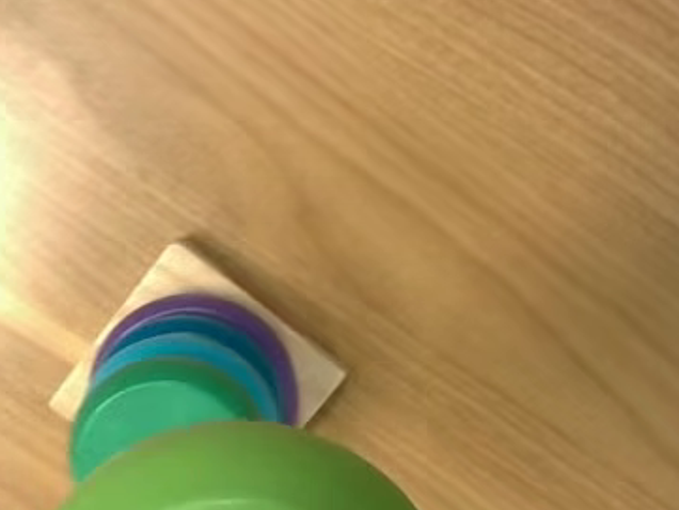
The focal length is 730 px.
Question: Distance from camera to the spot at <143, 384>: does it exceed 90 millimetres?
Answer: Yes.

Question: Checking: how far is the spot at <173, 145> from my camera right now (mm)?
Answer: 284

Question: Would the spot at <553, 136> be more than 200 millimetres from the camera in this shot?
Answer: Yes.

Question: Let me know whether the spot at <659, 8> is farther from the camera than 140 millimetres.
Answer: Yes.

Question: How long would a straight line from the spot at <59, 411> to the spot at <143, 384> be (mm)?
Answer: 95

Question: Say the depth of the spot at <426, 300>. [mm]
Answer: 300

Question: How far is the spot at <59, 411> from me, looking through this camera (mm)?
Answer: 274

Question: Distance of the spot at <627, 488> from the lens (mm)?
Answer: 318

